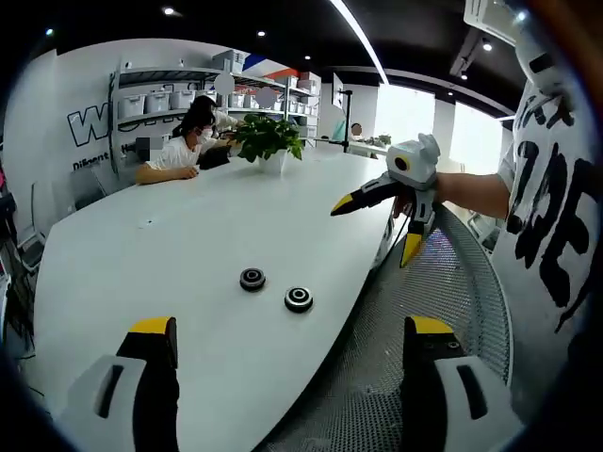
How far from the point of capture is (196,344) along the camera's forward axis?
0.724 ft

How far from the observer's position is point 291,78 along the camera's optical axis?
298.1cm

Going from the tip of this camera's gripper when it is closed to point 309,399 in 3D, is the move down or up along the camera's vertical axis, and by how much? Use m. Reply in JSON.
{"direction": "down", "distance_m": 0.150}

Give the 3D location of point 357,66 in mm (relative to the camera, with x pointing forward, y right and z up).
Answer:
(3394, 1371, 3867)

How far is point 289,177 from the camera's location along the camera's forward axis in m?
0.918

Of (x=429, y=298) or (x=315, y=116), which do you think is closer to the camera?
(x=429, y=298)

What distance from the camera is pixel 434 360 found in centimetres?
5.7

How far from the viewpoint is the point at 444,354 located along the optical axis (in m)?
0.059

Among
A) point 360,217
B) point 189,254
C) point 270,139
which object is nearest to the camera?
point 189,254

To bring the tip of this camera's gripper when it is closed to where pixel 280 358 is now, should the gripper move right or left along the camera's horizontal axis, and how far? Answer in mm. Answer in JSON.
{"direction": "left", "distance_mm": 29}

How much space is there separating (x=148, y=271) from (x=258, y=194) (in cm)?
46.9

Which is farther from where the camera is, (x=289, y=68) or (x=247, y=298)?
(x=289, y=68)

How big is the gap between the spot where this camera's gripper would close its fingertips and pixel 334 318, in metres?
0.189

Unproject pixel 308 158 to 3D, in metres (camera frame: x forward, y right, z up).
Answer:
(1.362, 0.064, 0.509)

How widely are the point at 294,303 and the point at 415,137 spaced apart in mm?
5420

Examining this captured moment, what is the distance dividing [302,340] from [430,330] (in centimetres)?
20.7

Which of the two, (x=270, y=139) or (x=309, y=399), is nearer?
(x=309, y=399)

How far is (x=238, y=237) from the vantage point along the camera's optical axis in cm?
45.9

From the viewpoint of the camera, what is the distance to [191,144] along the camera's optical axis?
93.2cm

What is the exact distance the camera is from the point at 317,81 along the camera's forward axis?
12.232 feet

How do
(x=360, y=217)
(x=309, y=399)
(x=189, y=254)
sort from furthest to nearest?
(x=360, y=217)
(x=189, y=254)
(x=309, y=399)

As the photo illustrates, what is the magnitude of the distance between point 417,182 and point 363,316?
23.2cm

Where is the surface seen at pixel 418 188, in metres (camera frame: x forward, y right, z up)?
(0.278, 0.193, 0.067)

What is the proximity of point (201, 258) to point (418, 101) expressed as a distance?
18.699 feet

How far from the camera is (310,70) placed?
12.249 feet

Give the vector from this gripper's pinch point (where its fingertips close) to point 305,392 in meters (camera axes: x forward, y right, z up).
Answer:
(0.068, 0.004, -0.139)

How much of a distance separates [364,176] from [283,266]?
83.0cm
